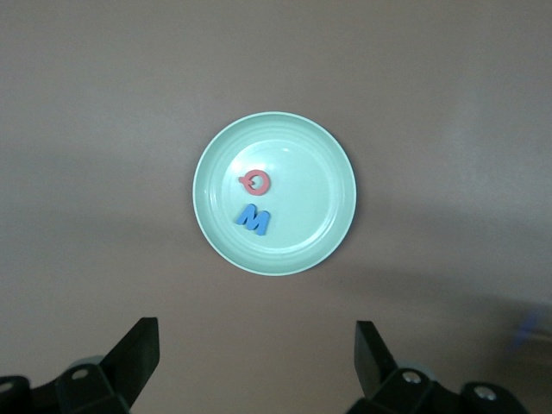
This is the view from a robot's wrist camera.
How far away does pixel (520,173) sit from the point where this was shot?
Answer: 40 centimetres
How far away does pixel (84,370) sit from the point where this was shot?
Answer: 11 centimetres
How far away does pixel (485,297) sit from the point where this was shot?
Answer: 42 centimetres
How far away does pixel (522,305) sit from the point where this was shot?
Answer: 42 centimetres
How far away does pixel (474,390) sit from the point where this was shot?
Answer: 10 centimetres
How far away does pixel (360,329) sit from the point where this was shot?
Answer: 14 centimetres
